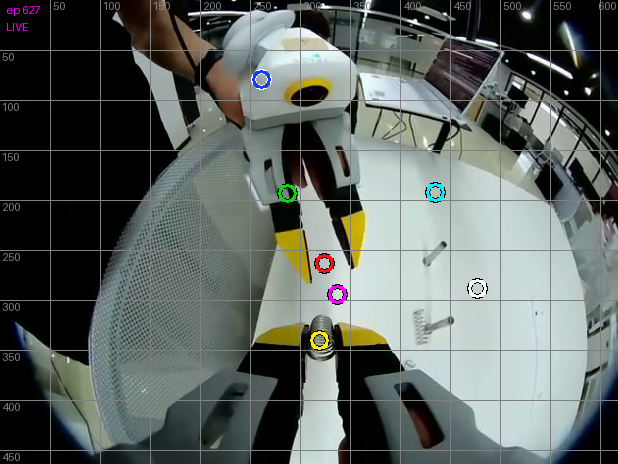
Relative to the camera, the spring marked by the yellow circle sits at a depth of 0.10 m.
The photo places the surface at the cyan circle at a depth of 0.40 m.
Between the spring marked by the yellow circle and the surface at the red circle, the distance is 0.20 m.
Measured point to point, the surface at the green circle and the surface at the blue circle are 0.08 m apart.
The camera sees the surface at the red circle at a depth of 0.30 m.
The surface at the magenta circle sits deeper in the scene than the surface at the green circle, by 0.13 m.
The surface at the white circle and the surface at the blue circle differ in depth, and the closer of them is the surface at the blue circle.
